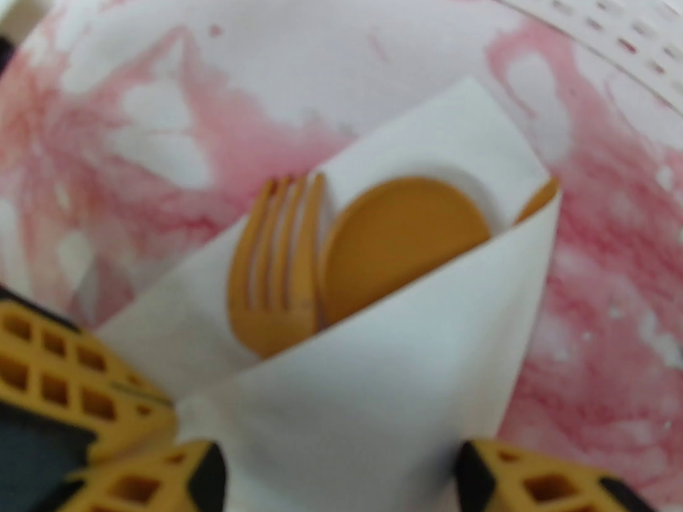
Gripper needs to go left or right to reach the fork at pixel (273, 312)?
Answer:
Left, that's it.
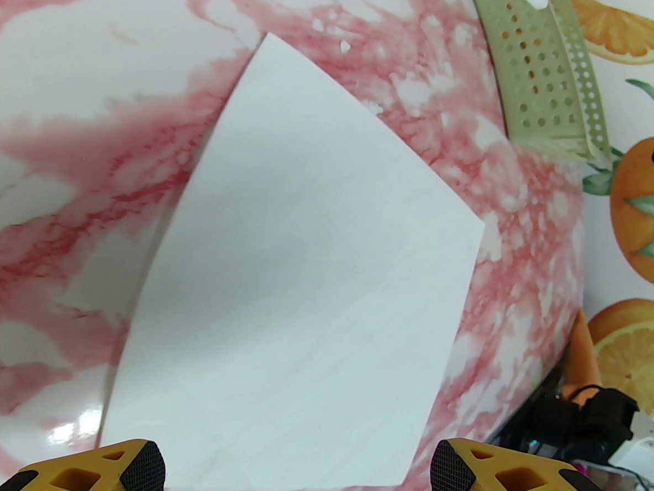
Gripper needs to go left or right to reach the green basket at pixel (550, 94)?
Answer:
Right, that's it.
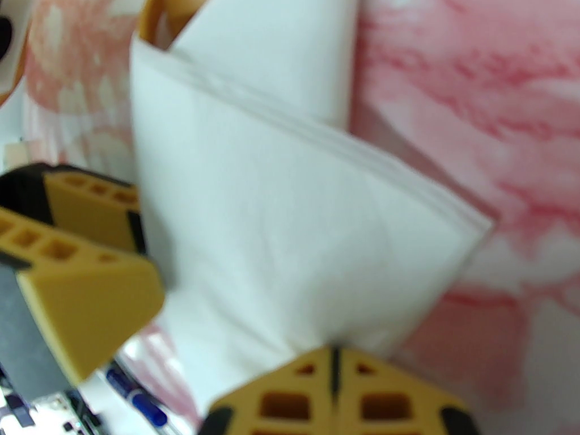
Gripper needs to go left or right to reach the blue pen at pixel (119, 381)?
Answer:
Left, that's it.
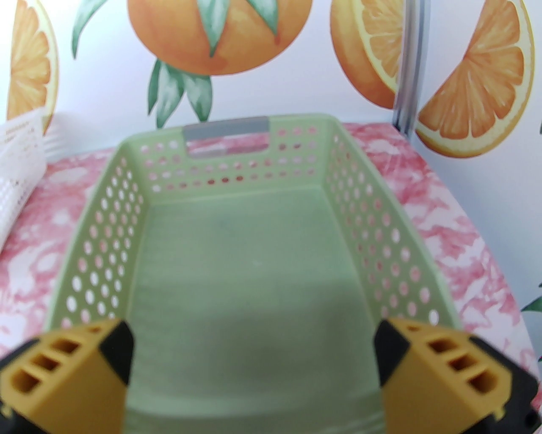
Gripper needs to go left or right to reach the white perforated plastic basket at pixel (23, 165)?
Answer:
Left, that's it.
